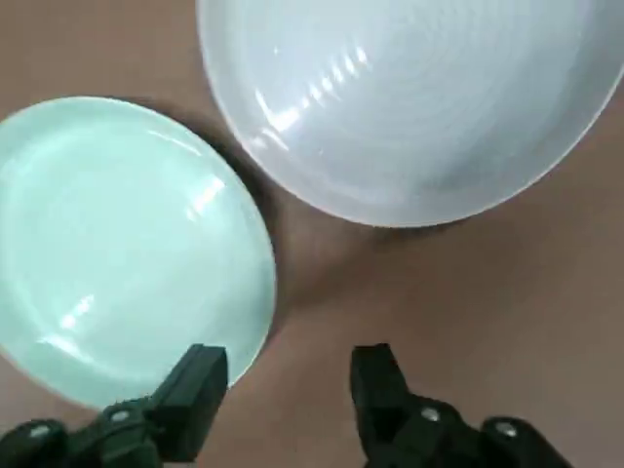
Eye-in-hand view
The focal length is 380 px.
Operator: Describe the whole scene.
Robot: Two shiny round plates, one pale green at the left and one gray-white at the upper right, rest on a plain brown surface. Both are partly cut off by the photo's edges and show bright reflections. Two black gripper fingers reach in from the bottom, spread apart.
Operator: Give me the depth of the point at (19, 78).
Robot: approximately 202mm
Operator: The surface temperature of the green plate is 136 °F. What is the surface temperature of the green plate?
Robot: The green plate's surface temperature is 136 °F.
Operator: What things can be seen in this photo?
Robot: A mint-green plate, a gray-white plate, a brown surface and two black gripper fingers are in view.
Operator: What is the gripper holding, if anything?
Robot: Nothing; its fingers are open.
Operator: The point at (404, 359) or the point at (278, 121): which one is farther away from the camera?
Robot: the point at (404, 359)
